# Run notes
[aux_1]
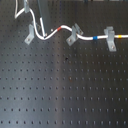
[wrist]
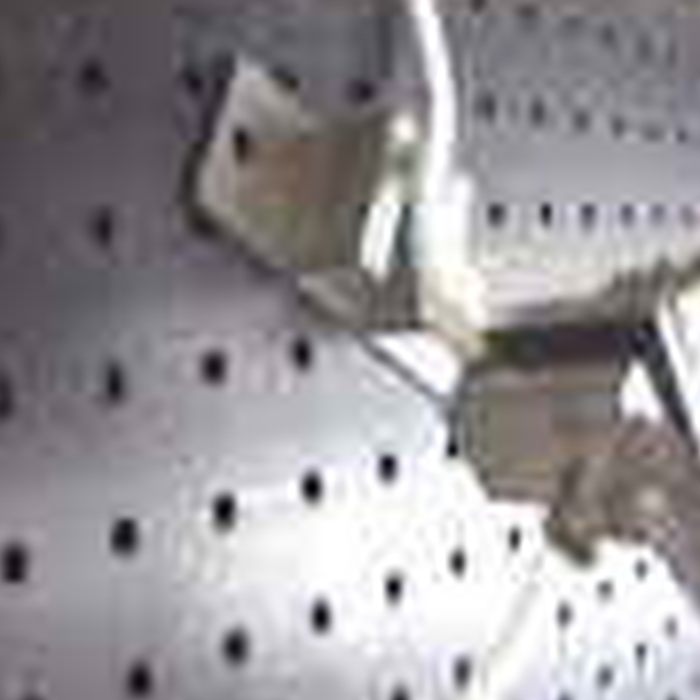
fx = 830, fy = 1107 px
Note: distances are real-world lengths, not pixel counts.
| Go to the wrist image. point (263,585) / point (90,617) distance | 4.3 centimeters |
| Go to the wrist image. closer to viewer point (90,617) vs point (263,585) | Point (90,617) |
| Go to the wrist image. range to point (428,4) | 21.1 centimeters |
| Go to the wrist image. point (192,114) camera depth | 17.7 centimeters |
